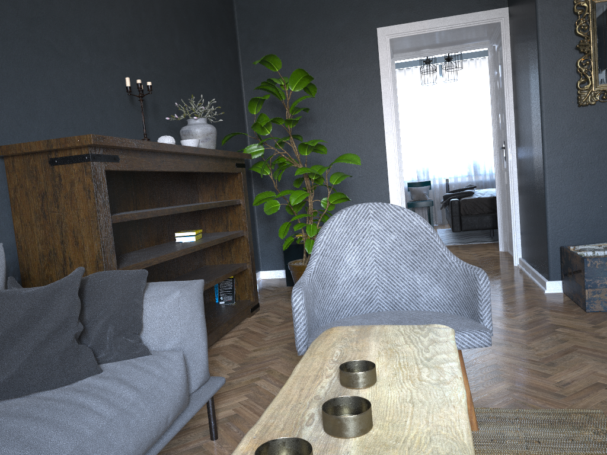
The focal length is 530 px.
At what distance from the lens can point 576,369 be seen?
228cm

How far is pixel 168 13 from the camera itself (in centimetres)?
376

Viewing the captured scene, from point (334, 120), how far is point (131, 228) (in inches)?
103

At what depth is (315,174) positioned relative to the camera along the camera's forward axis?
13.3 ft

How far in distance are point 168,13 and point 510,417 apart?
3.38 meters

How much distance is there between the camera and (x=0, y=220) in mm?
2160

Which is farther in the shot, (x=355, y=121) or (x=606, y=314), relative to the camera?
(x=355, y=121)

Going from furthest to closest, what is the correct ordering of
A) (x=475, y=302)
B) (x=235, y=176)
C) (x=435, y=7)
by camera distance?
(x=435, y=7)
(x=235, y=176)
(x=475, y=302)

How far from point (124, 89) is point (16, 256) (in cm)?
133

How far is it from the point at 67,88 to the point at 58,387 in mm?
1755

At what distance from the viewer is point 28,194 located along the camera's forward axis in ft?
7.10

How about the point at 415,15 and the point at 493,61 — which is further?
the point at 493,61

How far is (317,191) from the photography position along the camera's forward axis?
203 inches

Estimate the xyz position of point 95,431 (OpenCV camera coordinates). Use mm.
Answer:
(-495, 463, 1248)

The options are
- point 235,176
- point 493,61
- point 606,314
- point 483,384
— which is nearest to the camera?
point 483,384

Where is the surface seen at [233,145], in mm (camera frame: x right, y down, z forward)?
(-646, -839, 4874)

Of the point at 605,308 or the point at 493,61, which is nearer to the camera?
the point at 605,308

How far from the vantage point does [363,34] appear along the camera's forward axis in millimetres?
4890

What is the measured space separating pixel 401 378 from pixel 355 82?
439 cm

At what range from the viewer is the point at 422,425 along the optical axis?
0.74m

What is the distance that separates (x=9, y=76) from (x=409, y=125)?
305 inches

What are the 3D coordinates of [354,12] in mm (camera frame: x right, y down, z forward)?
(471, -2081, 4886)

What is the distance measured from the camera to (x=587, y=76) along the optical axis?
3462mm
